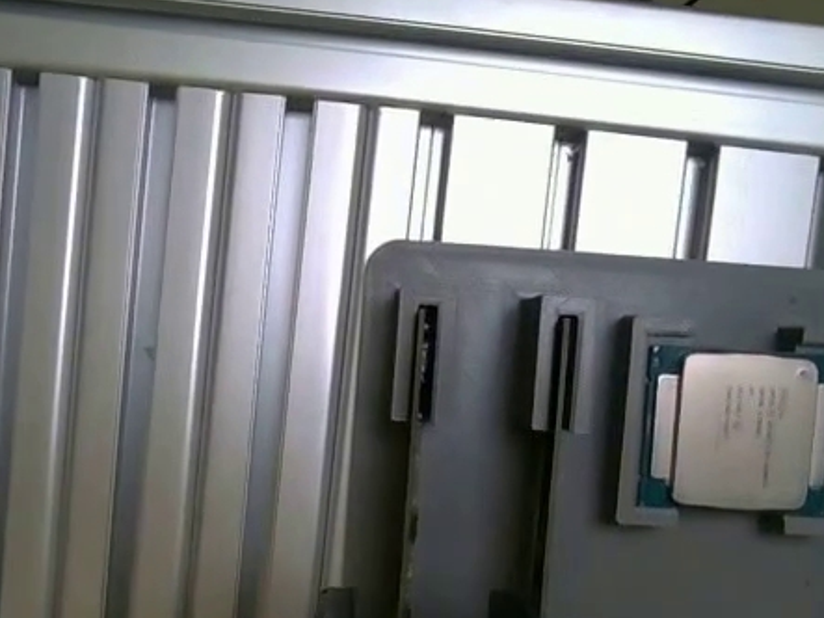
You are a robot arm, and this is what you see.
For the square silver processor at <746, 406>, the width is 0.04m.
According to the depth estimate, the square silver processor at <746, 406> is 0.20m from the camera.
